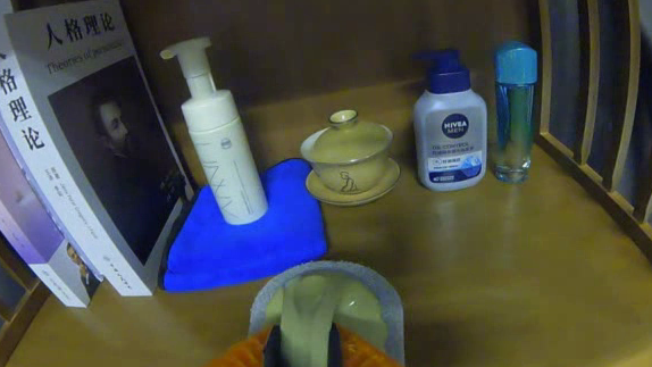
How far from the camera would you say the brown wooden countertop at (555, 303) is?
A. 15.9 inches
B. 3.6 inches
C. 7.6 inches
C.
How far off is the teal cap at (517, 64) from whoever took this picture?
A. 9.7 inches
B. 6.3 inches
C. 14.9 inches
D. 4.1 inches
A.
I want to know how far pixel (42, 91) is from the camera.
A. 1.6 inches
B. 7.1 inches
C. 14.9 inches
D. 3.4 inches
B.
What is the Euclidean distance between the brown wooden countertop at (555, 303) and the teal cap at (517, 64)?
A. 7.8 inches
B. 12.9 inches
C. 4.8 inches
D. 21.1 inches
A.
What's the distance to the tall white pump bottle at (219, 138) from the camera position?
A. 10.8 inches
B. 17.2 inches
A.
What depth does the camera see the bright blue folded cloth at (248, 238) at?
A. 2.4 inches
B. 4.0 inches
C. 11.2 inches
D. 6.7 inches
C.
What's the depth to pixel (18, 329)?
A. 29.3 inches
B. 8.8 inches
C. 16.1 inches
B.
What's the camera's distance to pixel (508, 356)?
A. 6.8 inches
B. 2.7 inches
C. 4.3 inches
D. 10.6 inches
A.
